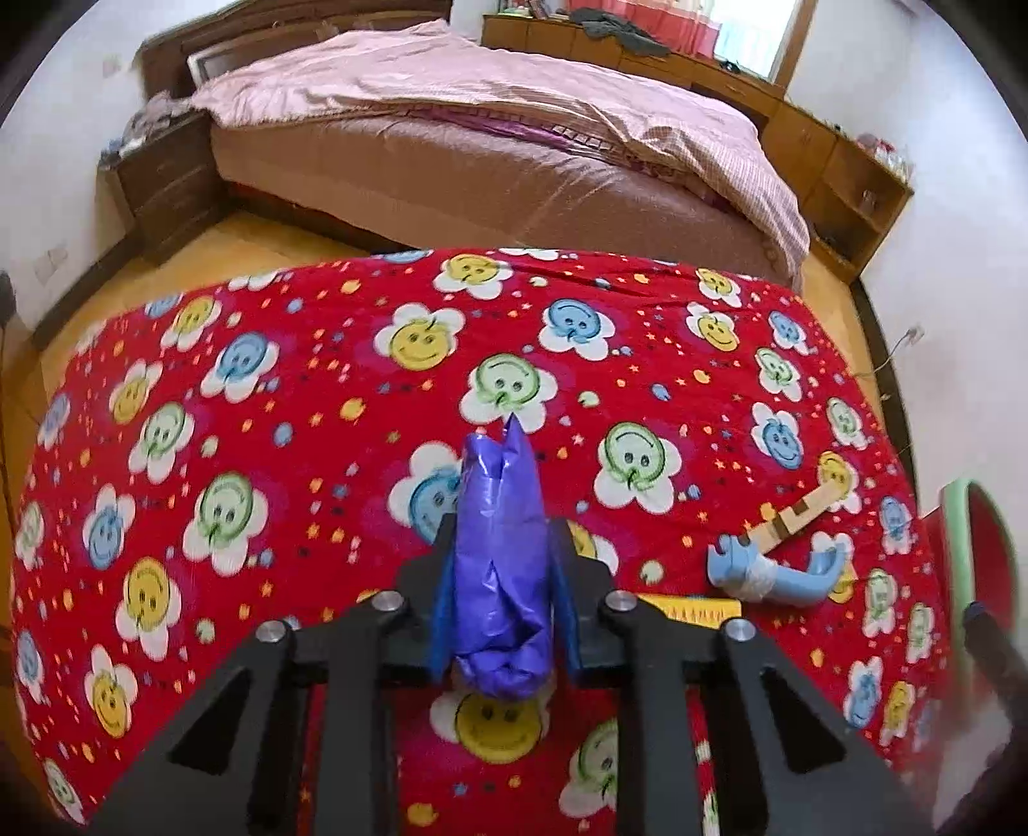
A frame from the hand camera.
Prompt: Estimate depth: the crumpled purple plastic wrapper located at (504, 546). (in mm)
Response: Maybe 97mm.

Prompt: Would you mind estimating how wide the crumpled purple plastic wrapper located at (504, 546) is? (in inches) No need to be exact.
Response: That'd be about 1in.

